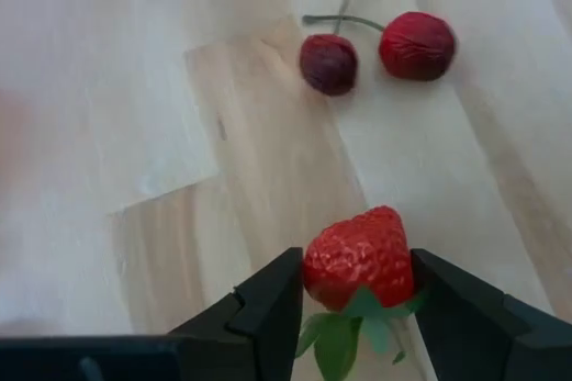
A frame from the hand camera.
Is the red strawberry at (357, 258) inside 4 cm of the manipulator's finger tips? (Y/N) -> Y.
